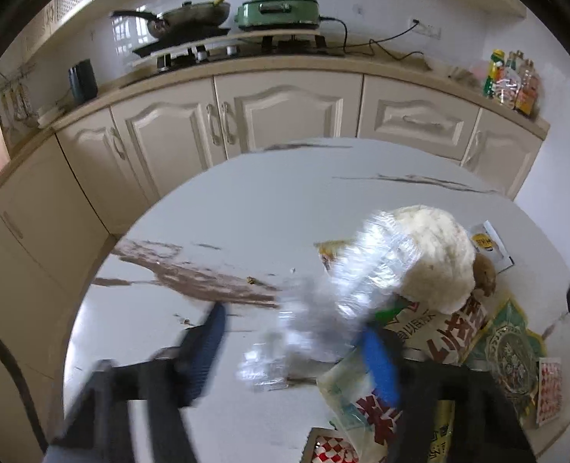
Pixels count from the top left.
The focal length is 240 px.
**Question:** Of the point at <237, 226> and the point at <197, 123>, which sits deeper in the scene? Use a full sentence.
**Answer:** Of the point at <237, 226> and the point at <197, 123>, the camera is farther from the point at <197, 123>.

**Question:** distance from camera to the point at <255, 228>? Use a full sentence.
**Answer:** In this image, the depth of the point at <255, 228> is roughly 20.4 cm.

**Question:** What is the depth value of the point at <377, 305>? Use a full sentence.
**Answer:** The camera is separated from the point at <377, 305> by 9.8 cm.

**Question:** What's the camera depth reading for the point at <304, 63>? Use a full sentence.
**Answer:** From the viewpoint of this photo, the point at <304, 63> is 51.8 cm away.

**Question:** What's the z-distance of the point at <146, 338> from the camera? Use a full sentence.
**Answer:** The range from the camera to the point at <146, 338> is 13.6 cm.

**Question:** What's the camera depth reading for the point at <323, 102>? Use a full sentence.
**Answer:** The z-distance from the camera to the point at <323, 102> is 59.7 cm.

